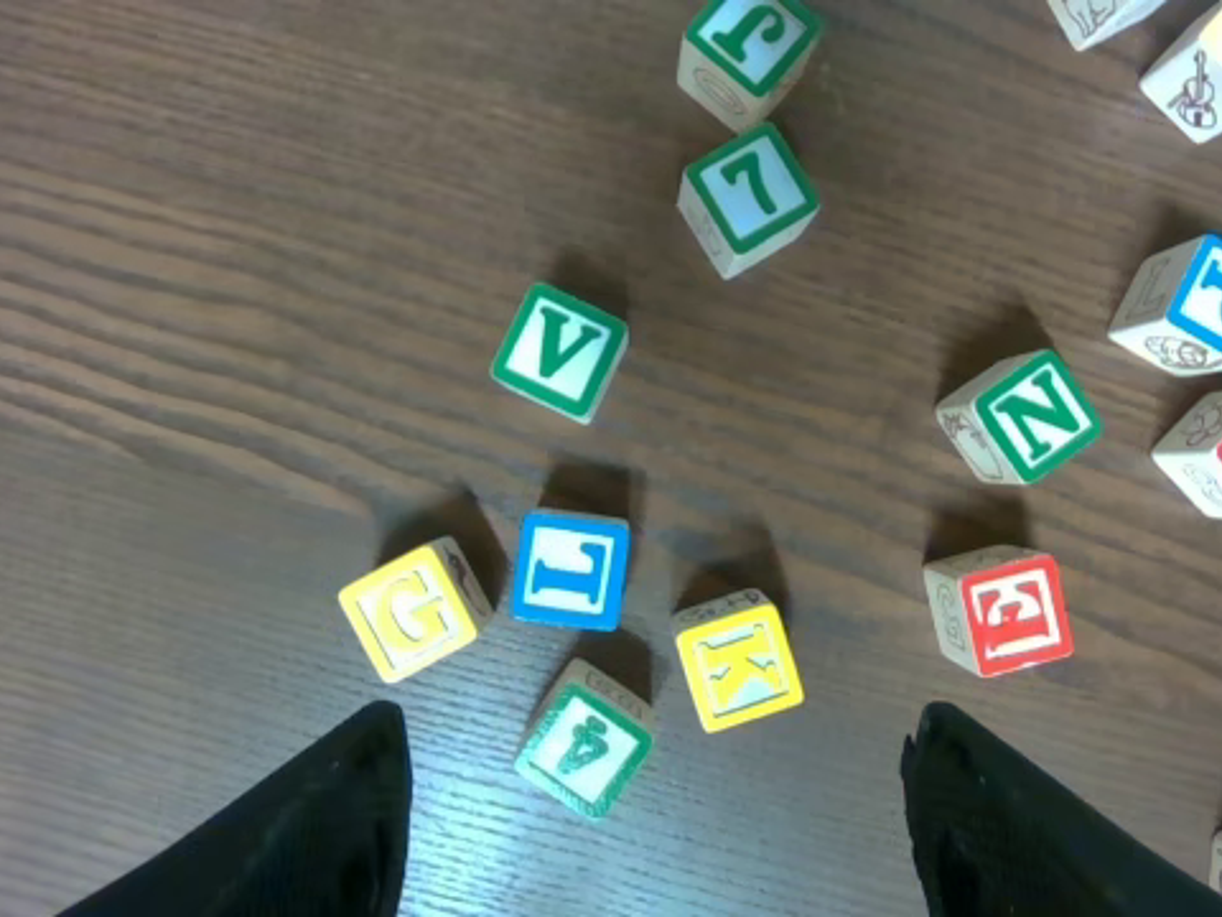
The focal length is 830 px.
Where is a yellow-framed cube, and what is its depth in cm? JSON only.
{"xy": [739, 666], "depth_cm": 23.4}
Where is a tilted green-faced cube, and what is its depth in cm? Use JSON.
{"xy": [586, 747], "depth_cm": 23.3}
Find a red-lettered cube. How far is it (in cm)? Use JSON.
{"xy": [1004, 612], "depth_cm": 23.7}
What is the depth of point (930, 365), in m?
0.267
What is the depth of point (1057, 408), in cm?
23.8
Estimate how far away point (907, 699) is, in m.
0.266
